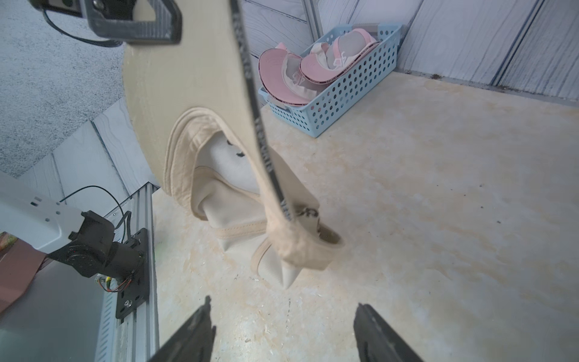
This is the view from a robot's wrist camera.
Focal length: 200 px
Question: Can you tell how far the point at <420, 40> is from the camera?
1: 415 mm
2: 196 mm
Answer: 1

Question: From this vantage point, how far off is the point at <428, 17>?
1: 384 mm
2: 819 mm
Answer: 1

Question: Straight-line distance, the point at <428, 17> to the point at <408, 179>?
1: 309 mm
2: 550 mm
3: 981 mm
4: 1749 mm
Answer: 1

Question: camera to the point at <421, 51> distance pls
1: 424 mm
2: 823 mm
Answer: 1

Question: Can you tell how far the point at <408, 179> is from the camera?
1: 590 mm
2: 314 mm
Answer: 2

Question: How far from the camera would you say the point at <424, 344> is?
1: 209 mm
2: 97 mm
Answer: 1

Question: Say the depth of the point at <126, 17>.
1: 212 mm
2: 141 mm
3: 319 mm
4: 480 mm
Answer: 2

